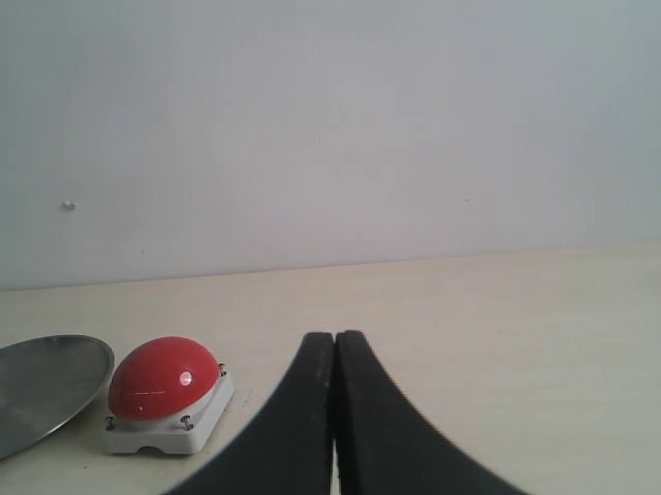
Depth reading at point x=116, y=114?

65.9 cm

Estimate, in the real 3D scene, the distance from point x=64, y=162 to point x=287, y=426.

71.6 cm

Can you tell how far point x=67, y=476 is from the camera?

40.1 cm

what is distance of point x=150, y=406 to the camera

39.7 cm

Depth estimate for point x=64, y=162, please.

69.1 cm

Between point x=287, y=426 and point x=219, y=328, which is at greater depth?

Point x=219, y=328

